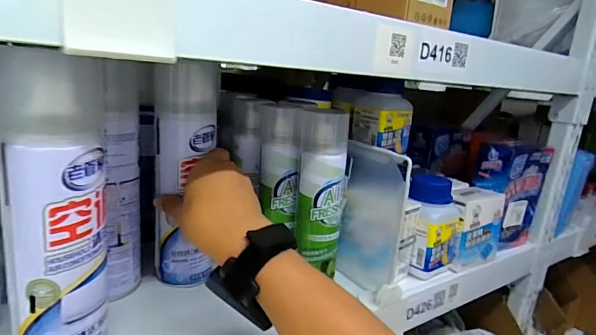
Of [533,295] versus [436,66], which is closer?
[436,66]

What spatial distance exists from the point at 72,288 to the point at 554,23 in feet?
2.469

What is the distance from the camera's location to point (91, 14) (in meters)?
0.212

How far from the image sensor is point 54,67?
0.245 meters

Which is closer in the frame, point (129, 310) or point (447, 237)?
point (129, 310)

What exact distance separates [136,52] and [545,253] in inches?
28.10

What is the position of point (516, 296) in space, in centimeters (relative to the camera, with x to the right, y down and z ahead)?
(38.2, 22.5, 68.1)

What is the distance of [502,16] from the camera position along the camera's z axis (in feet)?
2.323

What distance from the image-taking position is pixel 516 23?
0.688m

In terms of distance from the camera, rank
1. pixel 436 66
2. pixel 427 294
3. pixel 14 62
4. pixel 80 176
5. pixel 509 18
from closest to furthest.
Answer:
1. pixel 14 62
2. pixel 80 176
3. pixel 436 66
4. pixel 427 294
5. pixel 509 18

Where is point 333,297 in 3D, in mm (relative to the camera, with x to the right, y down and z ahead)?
(26, 93, 280)

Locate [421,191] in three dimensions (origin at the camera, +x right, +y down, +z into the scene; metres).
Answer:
(0.159, 0.031, 0.501)

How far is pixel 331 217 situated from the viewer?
0.428 metres

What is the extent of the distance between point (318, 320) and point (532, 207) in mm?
507

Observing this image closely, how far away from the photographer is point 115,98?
37.0 centimetres

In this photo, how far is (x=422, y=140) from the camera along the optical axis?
2.249ft

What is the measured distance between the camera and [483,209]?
1.726ft

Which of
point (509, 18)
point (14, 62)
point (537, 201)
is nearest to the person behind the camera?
point (14, 62)

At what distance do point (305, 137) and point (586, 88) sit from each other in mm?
485

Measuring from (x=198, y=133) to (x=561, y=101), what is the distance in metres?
0.564

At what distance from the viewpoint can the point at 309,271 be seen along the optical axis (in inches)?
11.61

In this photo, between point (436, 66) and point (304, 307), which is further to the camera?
point (436, 66)

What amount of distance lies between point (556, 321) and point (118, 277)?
33.06 inches
